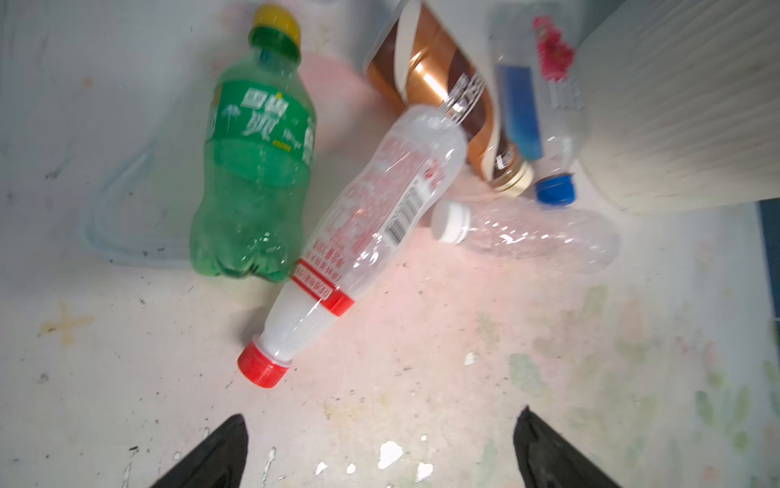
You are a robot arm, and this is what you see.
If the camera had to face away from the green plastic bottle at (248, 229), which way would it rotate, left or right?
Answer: right
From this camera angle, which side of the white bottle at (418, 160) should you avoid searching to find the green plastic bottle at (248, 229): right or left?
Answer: right
